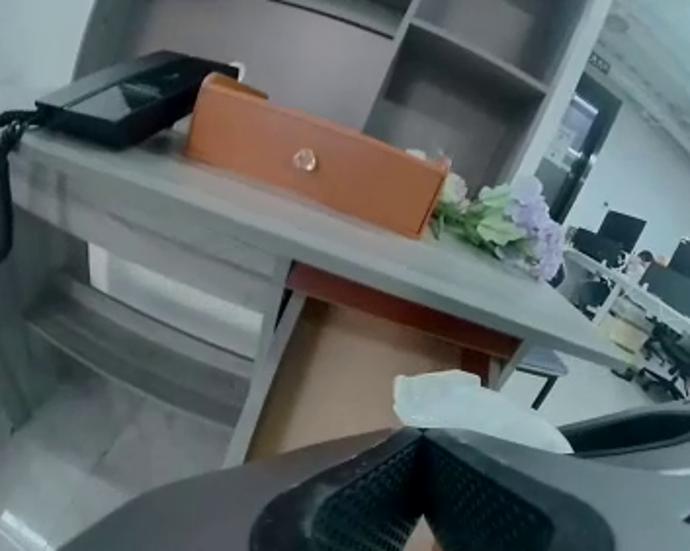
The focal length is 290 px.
**Question:** whats closer to the camera the point at (165, 219) or the tissue
**Answer:** the tissue

